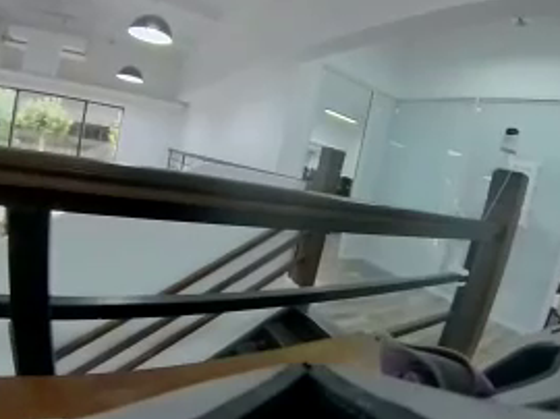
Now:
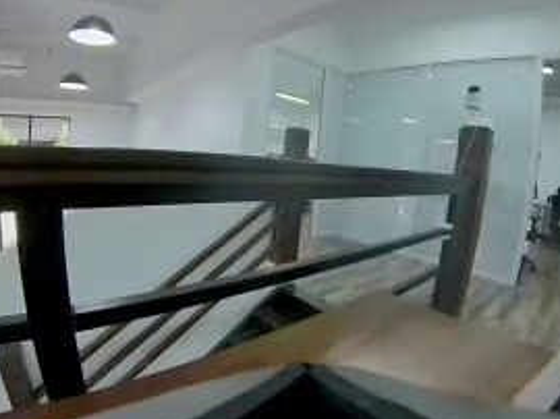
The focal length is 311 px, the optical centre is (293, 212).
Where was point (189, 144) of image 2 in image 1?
[231, 149]
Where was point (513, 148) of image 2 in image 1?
[556, 195]
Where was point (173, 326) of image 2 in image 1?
[175, 329]
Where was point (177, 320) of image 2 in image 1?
[179, 324]
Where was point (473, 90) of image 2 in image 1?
[511, 132]
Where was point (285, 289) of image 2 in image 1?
[296, 309]
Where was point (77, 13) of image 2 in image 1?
[139, 10]
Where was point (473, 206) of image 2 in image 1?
[497, 253]
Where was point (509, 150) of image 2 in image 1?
[552, 196]
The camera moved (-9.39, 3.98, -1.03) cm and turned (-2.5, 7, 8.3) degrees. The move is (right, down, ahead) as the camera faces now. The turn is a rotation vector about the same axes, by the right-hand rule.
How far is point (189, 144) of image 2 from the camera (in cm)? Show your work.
In image 1: (231, 149)
Lens distortion: small
Without the rotation = (231, 149) rotated by (2.5, -7, -8.3) degrees = (180, 145)
Disparity in x = 180 - 189 = -9 px, too small to triangulate
Depth ≈ 409.5 cm
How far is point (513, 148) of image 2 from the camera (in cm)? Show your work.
In image 1: (556, 195)
Lens distortion: too large to triangulate
Depth ≈ 271.4 cm
